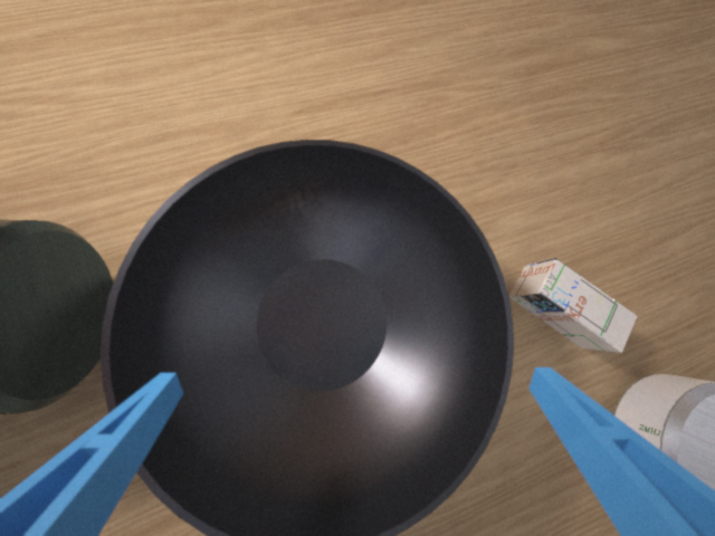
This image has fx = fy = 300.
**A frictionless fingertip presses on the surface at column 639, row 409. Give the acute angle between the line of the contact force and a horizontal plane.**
0 deg

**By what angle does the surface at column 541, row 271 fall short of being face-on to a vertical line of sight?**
90 deg

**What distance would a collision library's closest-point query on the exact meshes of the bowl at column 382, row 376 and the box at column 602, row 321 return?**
4.5 cm

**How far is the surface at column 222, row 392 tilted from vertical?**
47 deg

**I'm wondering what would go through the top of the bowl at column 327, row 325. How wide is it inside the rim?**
15.3 cm

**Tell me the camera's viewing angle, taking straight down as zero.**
12 deg

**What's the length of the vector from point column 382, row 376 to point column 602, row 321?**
12.7 cm

